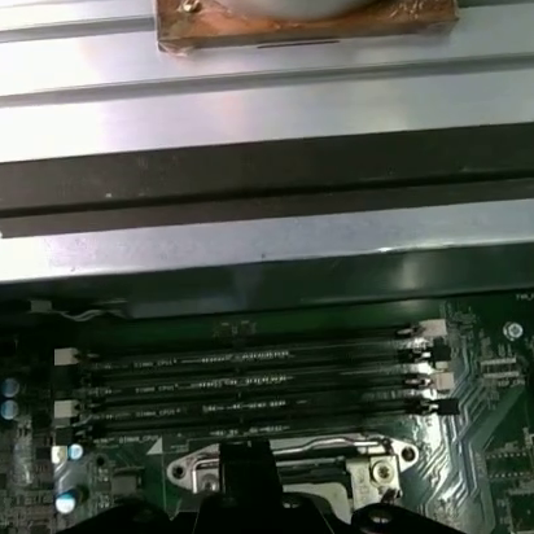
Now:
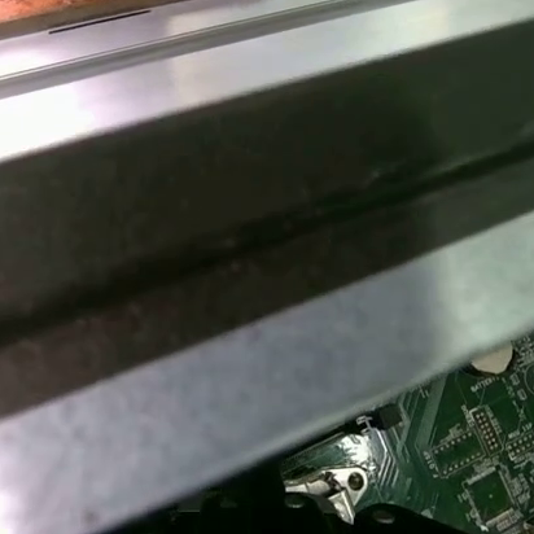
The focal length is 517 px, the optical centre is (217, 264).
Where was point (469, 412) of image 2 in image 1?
[529, 436]
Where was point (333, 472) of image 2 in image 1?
[391, 439]
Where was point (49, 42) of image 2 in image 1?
[256, 54]
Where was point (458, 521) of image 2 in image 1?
[490, 521]
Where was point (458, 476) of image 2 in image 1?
[502, 484]
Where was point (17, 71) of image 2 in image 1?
[227, 73]
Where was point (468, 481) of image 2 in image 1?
[510, 492]
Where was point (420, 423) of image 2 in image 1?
[479, 427]
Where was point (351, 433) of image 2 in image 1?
[415, 413]
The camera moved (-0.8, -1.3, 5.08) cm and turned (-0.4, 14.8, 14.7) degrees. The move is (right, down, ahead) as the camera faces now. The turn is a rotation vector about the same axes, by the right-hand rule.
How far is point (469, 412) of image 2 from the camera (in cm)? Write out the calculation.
In image 1: (529, 436)
Lens distortion: small
Without the rotation = (529, 436) rotated by (0.4, -14.8, -14.7) degrees = (397, 353)
Disparity in x = 397 − 469 = -72 px
Pixels from centre = 397 − 217 = 180 px
Depth = (focal length × move right − pixels from centre × move ahead) / disparity = (517 × (-0.8) − 180 × 5.08) / (-72) = (-413.6 − 914.4) / (-72) = -1328 / (-72) = 18.4 cm
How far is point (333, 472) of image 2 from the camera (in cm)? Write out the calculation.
In image 1: (391, 439)
Lens distortion: small
Without the rotation = (391, 439) rotated by (0.4, -14.8, -14.7) degrees = (288, 394)
Disparity in y = 394 − 472 = -78 px
Pixels from centre = 394 − 264 = 130 px
Depth = (focal length × move down − pixels from centre × move ahead) / disparity = (517 × (-1.3) − 130 × 5.08) / (-78) = (-672.1 − 660.4) / (-78) = -1332.5 / (-78) = 17.1 cm
